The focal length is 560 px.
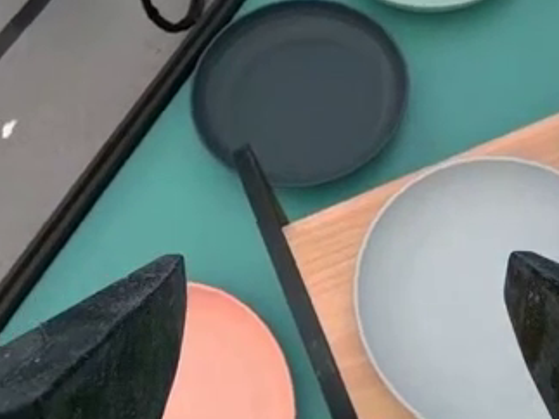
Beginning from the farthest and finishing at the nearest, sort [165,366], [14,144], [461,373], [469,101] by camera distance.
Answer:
[14,144] > [469,101] > [461,373] > [165,366]

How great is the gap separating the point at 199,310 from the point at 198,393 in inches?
2.43

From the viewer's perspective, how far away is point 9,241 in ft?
5.084

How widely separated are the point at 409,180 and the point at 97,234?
27.0 cm

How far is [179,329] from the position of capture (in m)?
0.100

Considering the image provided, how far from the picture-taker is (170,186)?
19.84 inches

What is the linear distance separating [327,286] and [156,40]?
1.463 meters

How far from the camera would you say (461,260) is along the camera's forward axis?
40.4cm

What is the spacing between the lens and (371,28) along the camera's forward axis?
51.3 centimetres

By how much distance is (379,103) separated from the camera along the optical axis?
1.620ft

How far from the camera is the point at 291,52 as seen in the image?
52.8cm

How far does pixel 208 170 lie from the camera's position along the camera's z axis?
50.5cm

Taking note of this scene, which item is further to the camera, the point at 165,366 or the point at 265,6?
the point at 265,6

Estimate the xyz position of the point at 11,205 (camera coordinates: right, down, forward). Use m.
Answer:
(-0.744, -0.014, 1.592)

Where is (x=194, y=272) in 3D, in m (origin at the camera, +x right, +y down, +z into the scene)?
(-0.070, 0.052, 0.473)

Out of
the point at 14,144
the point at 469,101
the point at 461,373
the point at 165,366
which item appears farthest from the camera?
the point at 14,144

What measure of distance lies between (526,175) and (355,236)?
13.5 cm

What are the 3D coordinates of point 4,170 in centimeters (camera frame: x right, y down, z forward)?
(-78.7, -11.4, 163.7)

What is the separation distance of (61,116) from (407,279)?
1.499m

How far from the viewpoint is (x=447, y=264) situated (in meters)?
0.403

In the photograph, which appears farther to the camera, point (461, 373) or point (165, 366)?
point (461, 373)

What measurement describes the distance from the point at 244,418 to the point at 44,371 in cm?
37.6

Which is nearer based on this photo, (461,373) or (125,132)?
(461,373)
